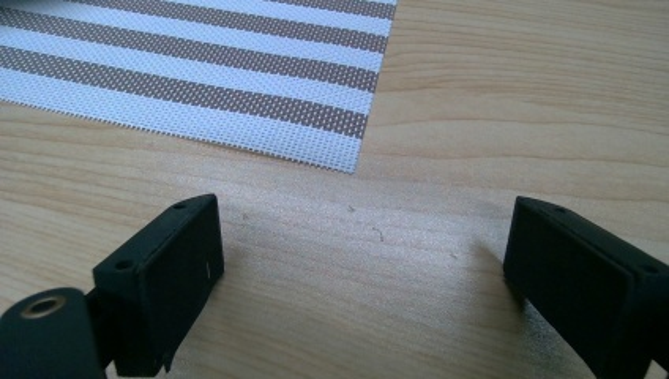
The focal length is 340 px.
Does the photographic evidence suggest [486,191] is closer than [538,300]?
No

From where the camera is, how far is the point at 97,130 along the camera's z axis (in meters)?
0.126

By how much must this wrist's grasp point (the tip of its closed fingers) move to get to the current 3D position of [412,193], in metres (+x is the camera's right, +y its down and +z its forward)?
(0.018, -0.007, 0.002)

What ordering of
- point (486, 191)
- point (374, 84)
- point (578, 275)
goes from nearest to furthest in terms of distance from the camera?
point (578, 275) < point (486, 191) < point (374, 84)

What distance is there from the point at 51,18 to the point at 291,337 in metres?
0.177

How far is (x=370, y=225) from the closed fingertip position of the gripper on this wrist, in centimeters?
0.5

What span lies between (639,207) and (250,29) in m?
0.163

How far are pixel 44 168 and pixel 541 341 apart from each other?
6.59 inches

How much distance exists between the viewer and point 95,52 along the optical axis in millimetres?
144

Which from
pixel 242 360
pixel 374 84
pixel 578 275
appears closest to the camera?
pixel 578 275

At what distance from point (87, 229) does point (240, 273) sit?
0.052m

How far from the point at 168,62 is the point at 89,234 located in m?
0.076

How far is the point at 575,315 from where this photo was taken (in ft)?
0.227

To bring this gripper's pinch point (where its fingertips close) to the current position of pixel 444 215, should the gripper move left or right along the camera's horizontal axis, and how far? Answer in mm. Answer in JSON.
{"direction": "right", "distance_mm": 27}

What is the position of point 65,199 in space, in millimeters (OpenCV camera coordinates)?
(-89, 3, 112)

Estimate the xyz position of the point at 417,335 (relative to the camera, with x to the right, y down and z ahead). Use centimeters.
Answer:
(2.3, 4.0, 9.4)

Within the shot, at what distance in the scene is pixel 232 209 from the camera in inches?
4.37

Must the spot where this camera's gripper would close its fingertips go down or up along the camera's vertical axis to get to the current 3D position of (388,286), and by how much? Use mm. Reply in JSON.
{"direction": "down", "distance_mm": 20}

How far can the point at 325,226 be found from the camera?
0.357 ft

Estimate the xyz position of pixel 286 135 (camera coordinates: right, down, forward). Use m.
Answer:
(-0.017, -0.020, 0.124)

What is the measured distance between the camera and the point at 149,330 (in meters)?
0.060

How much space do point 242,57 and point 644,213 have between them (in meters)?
0.157

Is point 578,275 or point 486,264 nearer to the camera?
point 578,275

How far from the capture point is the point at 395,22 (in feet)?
0.505

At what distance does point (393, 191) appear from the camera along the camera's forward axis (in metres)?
0.115

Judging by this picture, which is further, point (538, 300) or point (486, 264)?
point (486, 264)

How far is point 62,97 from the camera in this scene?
133mm
